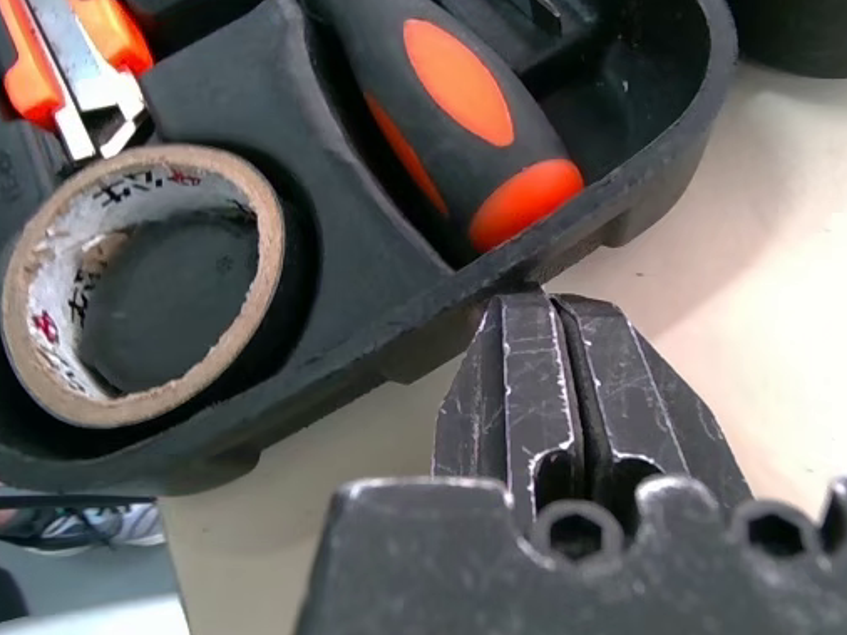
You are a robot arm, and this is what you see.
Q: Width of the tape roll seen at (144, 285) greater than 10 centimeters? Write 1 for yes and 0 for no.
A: 0
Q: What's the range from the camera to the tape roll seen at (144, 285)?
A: 12.0 centimeters.
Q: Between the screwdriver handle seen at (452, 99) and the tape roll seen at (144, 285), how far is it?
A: 6.5 centimeters.
